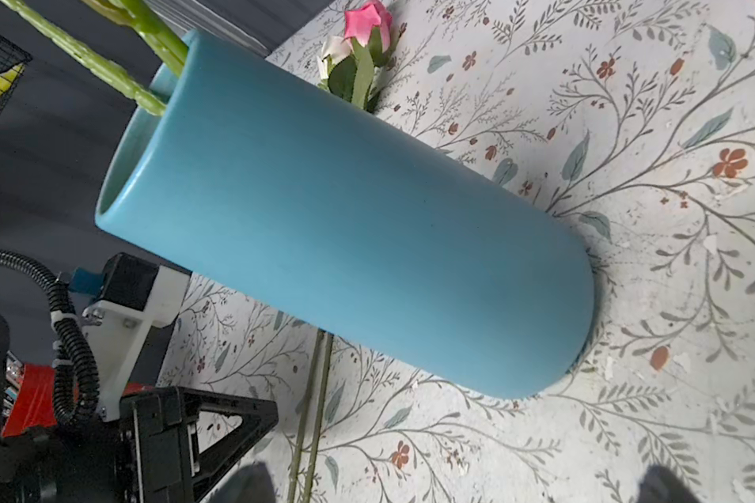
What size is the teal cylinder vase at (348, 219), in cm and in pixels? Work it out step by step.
Real span ≈ 21.9 cm
Edge pixels: (131, 121), (590, 328)
Apparent span = √((590 - 131)² + (328 - 121)²) = 504 px
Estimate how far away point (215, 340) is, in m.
0.60
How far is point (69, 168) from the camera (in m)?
0.71
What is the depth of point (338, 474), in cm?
37.2
